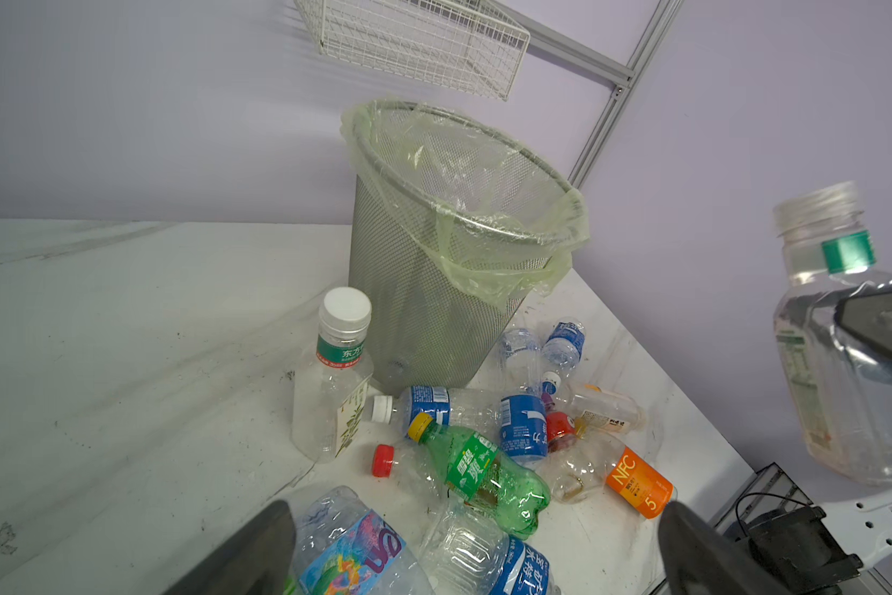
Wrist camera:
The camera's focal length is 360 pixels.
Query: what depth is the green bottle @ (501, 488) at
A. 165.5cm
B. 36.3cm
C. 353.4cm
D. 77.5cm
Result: B.
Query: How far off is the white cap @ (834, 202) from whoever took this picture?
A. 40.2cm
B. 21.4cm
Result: B.
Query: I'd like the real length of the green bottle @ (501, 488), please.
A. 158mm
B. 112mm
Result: A.
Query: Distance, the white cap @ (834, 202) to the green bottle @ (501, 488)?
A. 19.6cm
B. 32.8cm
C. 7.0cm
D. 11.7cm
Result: B.
